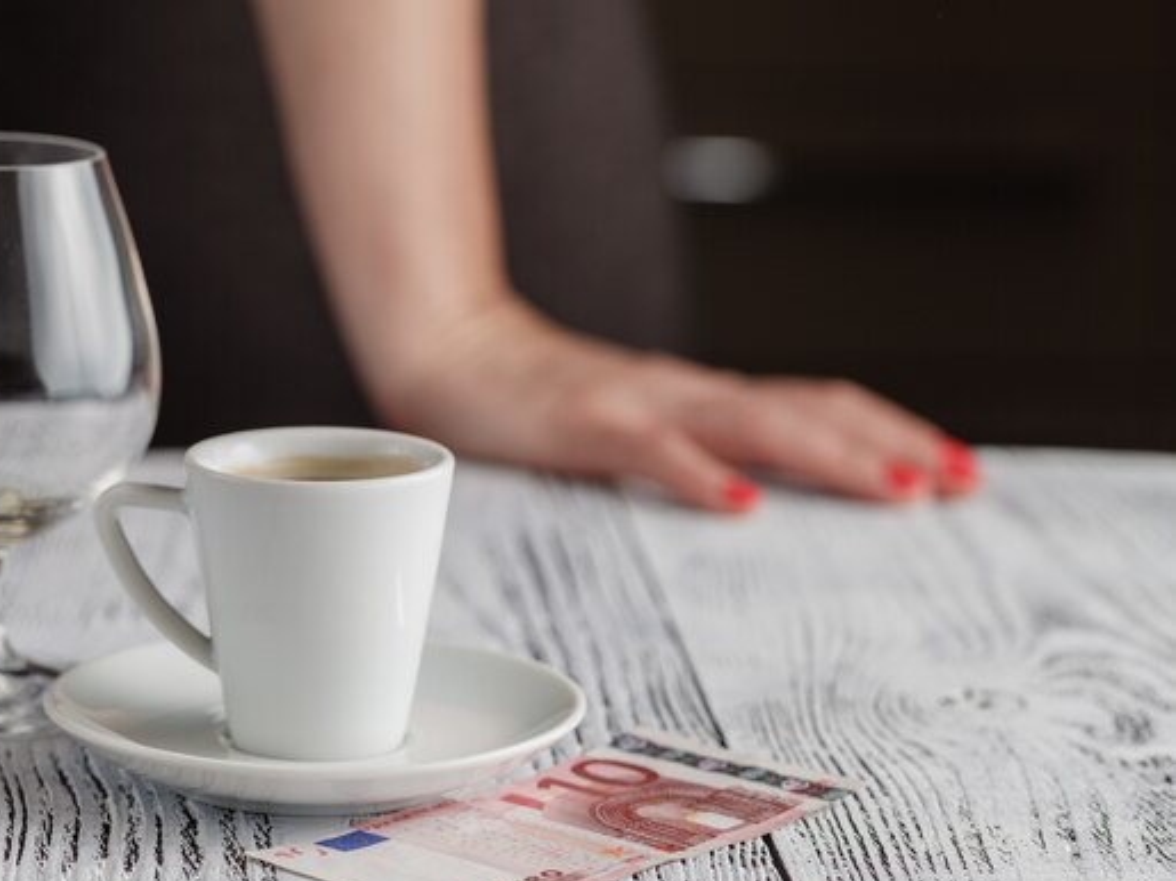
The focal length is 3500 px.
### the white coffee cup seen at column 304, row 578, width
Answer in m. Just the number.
0.067

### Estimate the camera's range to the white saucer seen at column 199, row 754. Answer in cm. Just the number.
80.3

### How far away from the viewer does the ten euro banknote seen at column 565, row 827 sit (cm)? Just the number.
78.5

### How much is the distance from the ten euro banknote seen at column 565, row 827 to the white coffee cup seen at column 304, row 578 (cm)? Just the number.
8.1

